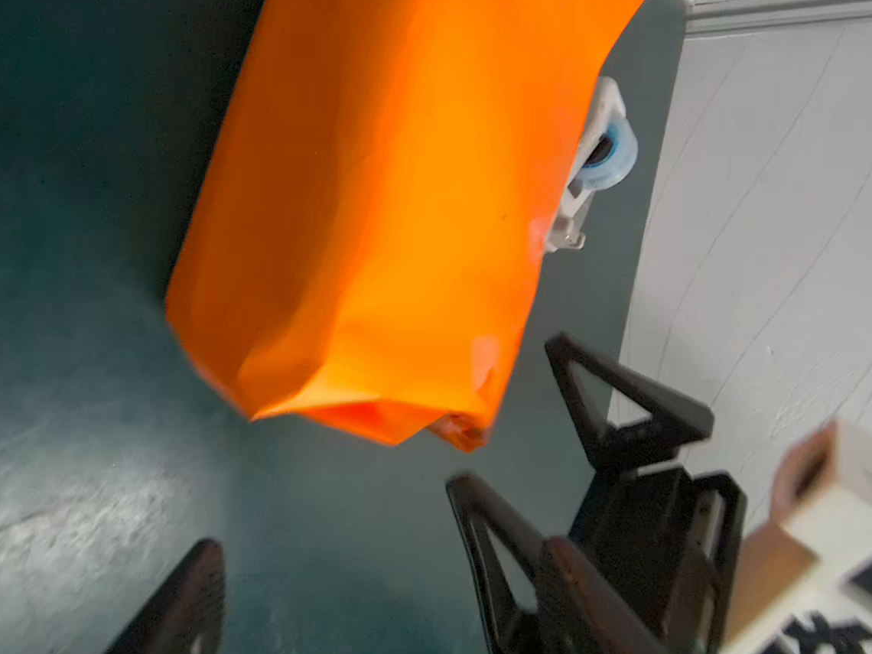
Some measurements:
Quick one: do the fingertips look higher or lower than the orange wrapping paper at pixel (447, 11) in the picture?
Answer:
lower
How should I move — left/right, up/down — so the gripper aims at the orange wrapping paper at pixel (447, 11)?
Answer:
19 mm right, then 87 mm up
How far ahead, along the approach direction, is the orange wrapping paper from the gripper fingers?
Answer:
107 mm
